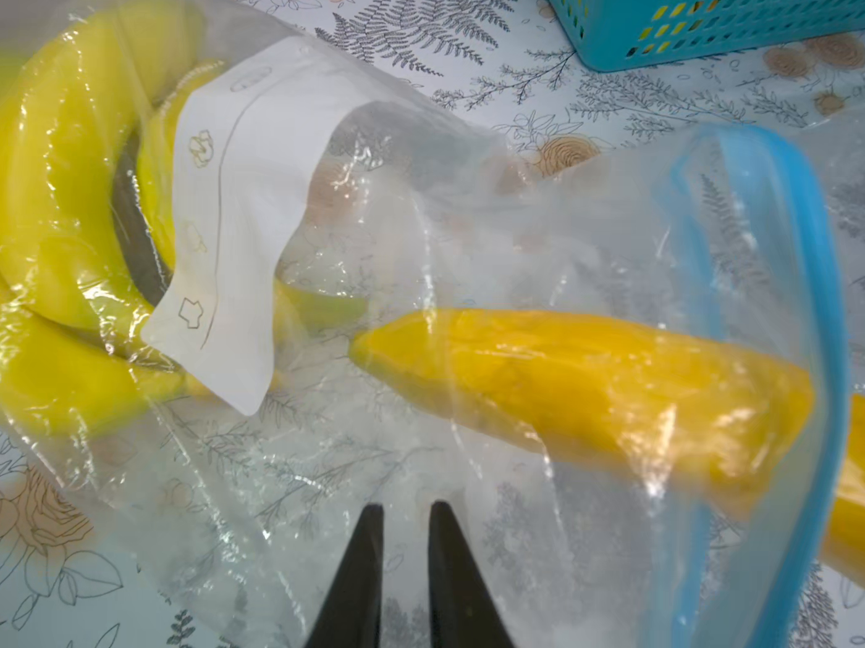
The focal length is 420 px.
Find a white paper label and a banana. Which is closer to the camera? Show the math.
White paper label: pixel (235, 131), depth ≈ 13.8 cm
Banana: pixel (115, 62), depth ≈ 16.0 cm
Comparison: 13.8 < 16.0
Closer: white paper label
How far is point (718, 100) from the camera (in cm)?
26.4
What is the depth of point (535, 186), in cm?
23.6
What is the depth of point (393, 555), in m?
0.17
